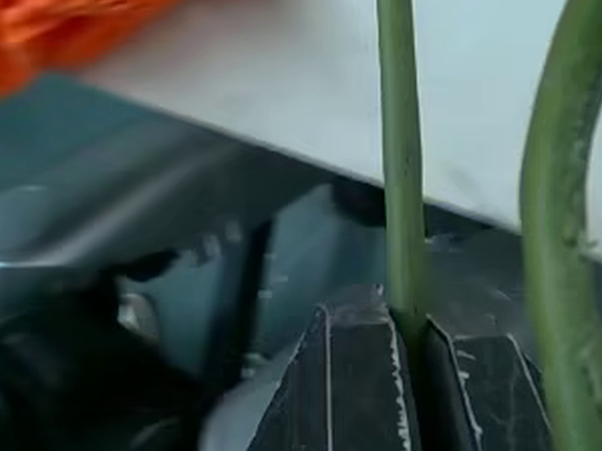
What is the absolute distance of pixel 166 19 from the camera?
0.707 feet

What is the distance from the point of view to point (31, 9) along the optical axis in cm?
20.8

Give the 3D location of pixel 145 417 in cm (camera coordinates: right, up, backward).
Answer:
(-6.7, -8.4, -34.6)

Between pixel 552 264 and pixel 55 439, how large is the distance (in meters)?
0.306

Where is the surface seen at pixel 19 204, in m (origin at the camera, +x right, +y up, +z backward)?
(-0.160, 0.012, -0.462)

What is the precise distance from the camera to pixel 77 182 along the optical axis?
485 mm

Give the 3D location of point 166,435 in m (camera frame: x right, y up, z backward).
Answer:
(-0.058, -0.091, -0.343)

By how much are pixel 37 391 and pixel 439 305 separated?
0.289 metres

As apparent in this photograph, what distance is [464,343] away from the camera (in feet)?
0.236

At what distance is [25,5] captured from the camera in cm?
20.8

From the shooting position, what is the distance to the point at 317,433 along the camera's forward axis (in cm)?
6.4

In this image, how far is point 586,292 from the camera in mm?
55

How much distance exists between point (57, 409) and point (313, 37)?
8.26 inches

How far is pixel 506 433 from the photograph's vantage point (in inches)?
2.44

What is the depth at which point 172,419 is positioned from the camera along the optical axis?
1.147 feet
